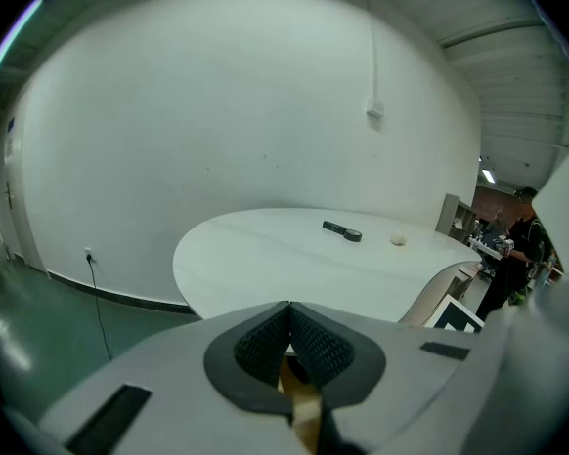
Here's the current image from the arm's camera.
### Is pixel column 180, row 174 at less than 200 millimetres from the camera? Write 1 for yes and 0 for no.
0

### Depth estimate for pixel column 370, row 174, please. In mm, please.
It's roughly 690 millimetres from the lens.

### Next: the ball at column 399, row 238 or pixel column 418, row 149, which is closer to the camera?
The ball at column 399, row 238, by the look of it.

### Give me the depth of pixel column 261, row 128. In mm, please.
Estimated at 554 millimetres.

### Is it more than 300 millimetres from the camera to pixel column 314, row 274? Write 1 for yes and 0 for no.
0

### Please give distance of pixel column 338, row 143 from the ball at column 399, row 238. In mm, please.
About 512 millimetres.

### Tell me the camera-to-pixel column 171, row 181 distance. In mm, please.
It's roughly 554 millimetres from the lens.

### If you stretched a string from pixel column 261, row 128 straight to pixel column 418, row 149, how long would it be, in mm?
Estimated: 968 millimetres.

